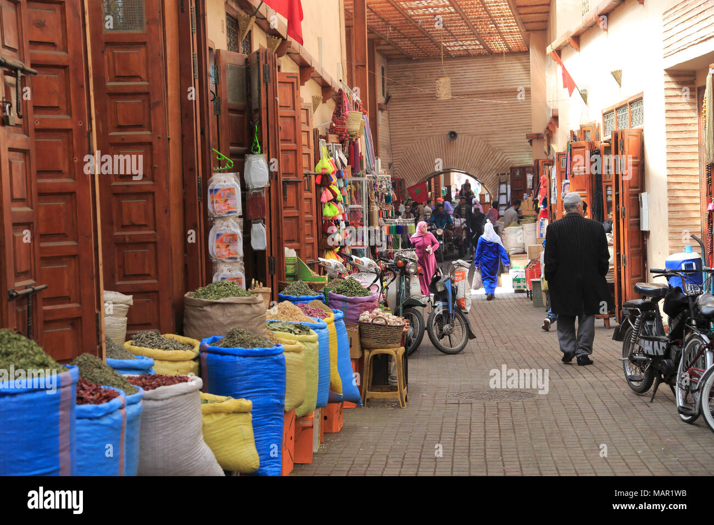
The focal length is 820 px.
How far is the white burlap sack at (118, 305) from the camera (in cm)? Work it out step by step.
Endpoints: (104, 304), (132, 304)
Physical span ≈ 19.9 cm
Span in the image = 132 - 104 = 28 px
Depth = focal length × physical span / span in the image = 820 × 19.9 / 28 = 582.8 cm
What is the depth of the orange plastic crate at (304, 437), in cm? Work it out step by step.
Endpoints: (304, 416), (303, 463)
Physical span ≈ 33.3 cm
Span in the image = √((304 - 303)² + (463 - 416)²) = 47 px
Depth = focal length × physical span / span in the image = 820 × 33.3 / 47 = 581.0 cm
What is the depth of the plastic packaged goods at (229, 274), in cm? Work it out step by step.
Endpoints: (212, 280), (245, 280)
Physical span ≈ 28.7 cm
Span in the image = 245 - 212 = 33 px
Depth = focal length × physical span / span in the image = 820 × 28.7 / 33 = 713.2 cm
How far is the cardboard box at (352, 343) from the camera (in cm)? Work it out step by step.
Endpoints: (351, 324), (356, 358)
Physical span ≈ 32.8 cm
Span in the image = √((356 - 351)² + (358 - 324)²) = 34 px
Depth = focal length × physical span / span in the image = 820 × 32.8 / 34 = 791.1 cm
